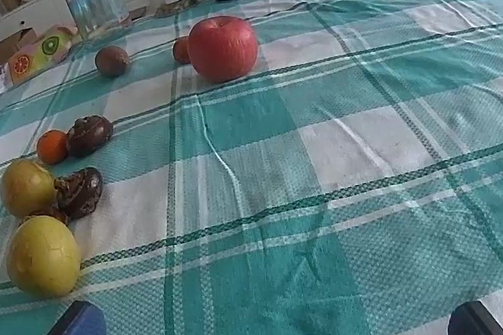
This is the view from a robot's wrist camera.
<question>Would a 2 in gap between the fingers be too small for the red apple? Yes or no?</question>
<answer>yes</answer>
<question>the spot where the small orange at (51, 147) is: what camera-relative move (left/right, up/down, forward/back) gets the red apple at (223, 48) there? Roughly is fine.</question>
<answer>left: 6 in, down: 3 in and back: 1 in</answer>
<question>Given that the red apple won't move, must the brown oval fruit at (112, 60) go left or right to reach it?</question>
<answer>right</answer>
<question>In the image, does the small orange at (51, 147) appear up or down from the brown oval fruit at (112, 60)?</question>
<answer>down</answer>
